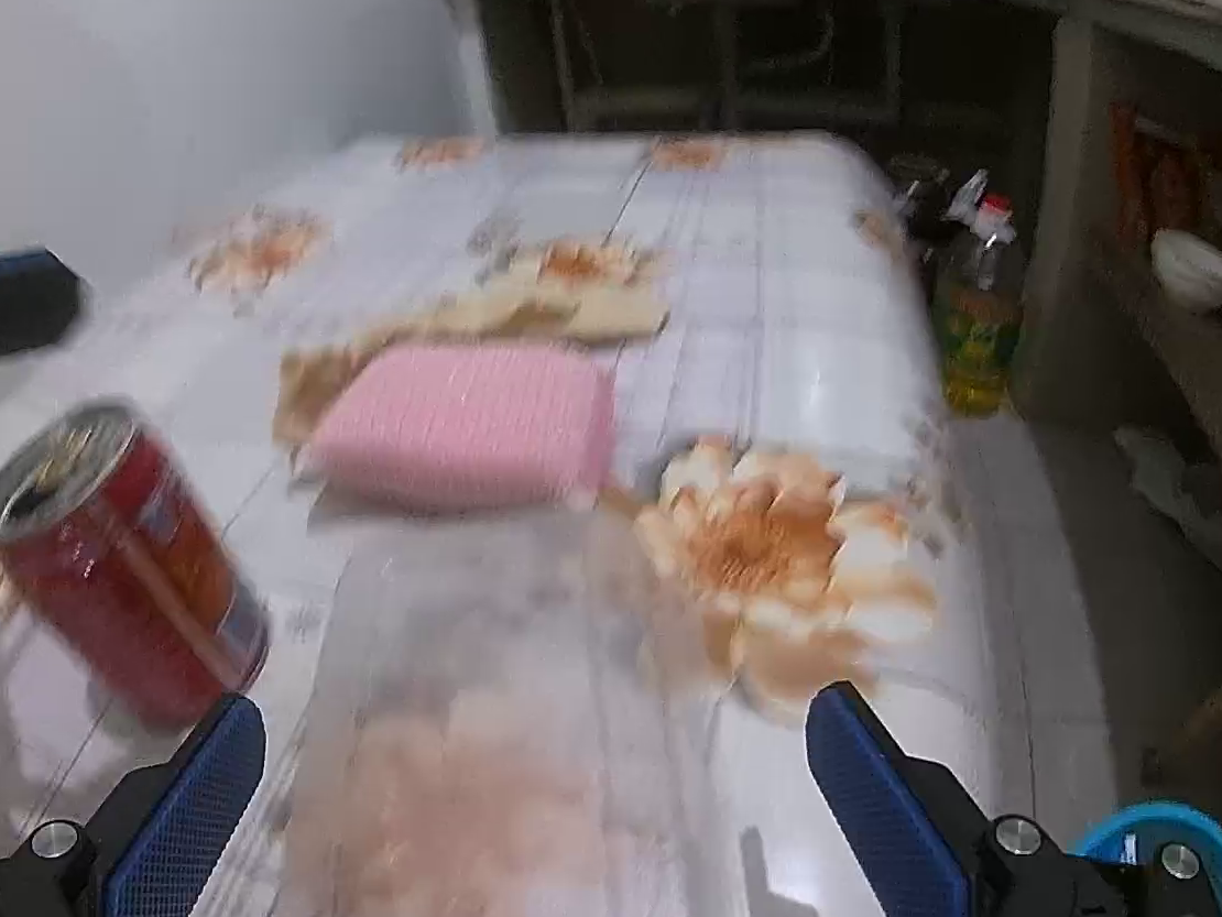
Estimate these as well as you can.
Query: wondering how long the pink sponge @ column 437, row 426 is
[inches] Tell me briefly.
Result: The object referred to as the pink sponge @ column 437, row 426 is roughly 4.3 in long.
